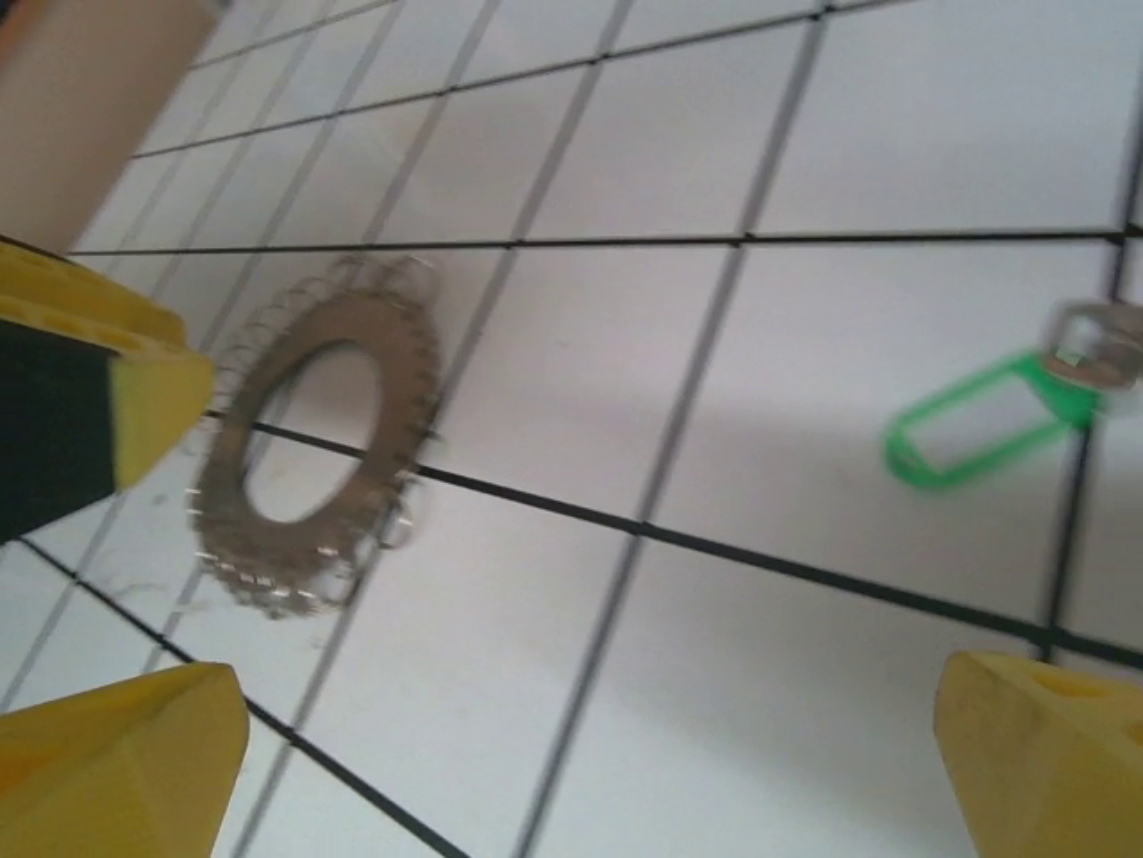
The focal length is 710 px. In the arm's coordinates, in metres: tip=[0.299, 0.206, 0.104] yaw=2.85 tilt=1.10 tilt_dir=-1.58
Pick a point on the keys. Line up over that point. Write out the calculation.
Keys: at (979, 426)
Going straight down, the gripper lands at: (780, 771)
Error right in the picture ≈ 0.061 m
Error up in the picture ≈ 0.071 m
Picture right, in the arm's axes = (cos(yaw), sin(yaw)) = (cos(2.85), sin(2.85)) = (-0.958, 0.287)
Picture up, in the arm's axes = (-sin(yaw), cos(yaw)) = (-0.287, -0.958)
Move = error right × picture right + error up × picture up = 0.061 × (-0.958, 0.287) + 0.071 × (-0.287, -0.958) = (-0.079, -0.051) m
New position = tip + move = (0.299, 0.206) + (-0.079, -0.051) = (0.220, 0.155) m
Length of the move = √((-0.079)² + (-0.051)²) = 0.094 m
Lined up before moving (within 0.02 m)? 0.094 ≥ 0.02, so no
